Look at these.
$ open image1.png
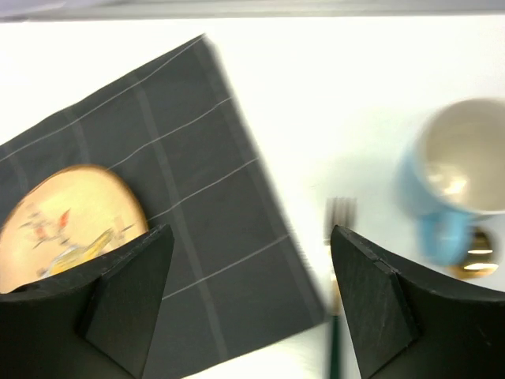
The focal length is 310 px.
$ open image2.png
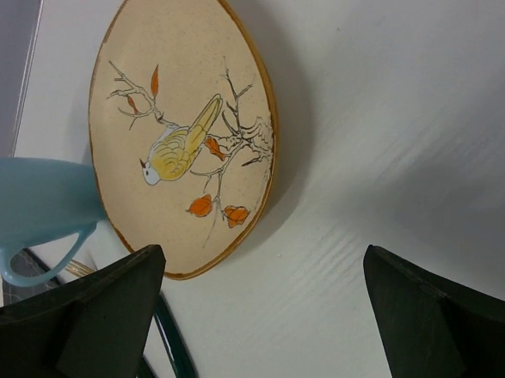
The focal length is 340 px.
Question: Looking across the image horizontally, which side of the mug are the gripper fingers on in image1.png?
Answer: left

